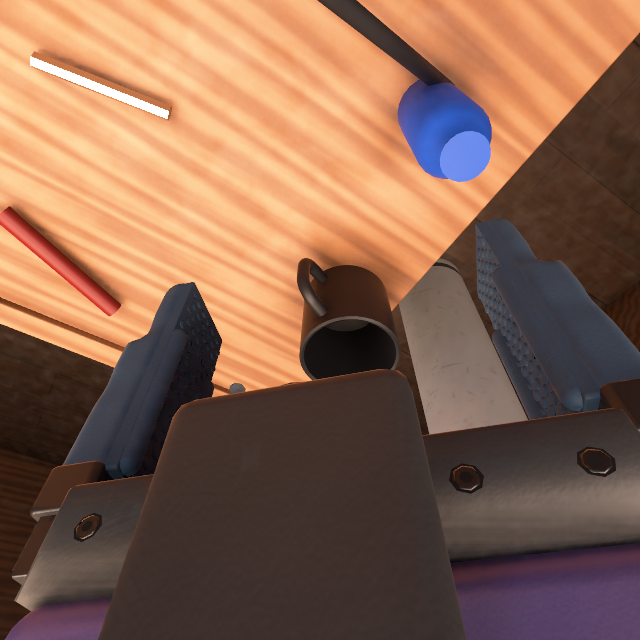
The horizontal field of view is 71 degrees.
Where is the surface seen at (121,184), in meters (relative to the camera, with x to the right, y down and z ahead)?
(-0.175, -0.120, 0.397)

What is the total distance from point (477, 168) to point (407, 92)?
11.3cm

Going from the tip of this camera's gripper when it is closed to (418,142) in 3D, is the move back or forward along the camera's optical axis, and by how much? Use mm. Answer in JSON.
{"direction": "forward", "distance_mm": 133}

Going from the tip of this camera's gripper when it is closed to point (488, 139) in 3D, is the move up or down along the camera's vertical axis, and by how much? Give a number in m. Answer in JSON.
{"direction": "up", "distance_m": 0.104}

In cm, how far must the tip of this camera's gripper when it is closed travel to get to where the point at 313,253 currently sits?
28.6

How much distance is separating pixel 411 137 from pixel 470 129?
43mm

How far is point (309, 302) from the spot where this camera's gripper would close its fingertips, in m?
0.219

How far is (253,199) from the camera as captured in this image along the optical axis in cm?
40.5

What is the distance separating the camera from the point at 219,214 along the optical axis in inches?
16.28

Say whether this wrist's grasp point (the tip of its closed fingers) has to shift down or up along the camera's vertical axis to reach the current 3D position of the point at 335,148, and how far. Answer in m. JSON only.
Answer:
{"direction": "up", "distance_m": 0.132}

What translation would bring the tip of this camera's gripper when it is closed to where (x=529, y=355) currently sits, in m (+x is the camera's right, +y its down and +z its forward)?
(0.046, 0.020, -0.046)

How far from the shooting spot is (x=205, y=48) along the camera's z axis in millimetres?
333

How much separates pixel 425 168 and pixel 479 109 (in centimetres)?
4.6

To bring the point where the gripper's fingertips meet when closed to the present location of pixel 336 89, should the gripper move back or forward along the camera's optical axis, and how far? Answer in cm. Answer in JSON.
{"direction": "forward", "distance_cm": 19.2}

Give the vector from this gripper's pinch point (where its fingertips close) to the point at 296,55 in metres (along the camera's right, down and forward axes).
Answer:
(-0.024, -0.186, 0.178)

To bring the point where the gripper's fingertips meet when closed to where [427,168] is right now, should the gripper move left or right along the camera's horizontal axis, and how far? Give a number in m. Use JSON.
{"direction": "right", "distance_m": 0.066}

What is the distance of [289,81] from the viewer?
1.137 ft

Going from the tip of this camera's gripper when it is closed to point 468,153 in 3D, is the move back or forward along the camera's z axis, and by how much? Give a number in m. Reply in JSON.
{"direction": "forward", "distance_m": 0.109}

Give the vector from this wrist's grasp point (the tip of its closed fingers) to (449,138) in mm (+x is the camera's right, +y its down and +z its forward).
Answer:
(73, -99, 117)

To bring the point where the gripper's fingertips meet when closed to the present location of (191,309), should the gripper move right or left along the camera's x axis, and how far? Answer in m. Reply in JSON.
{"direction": "left", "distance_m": 0.048}
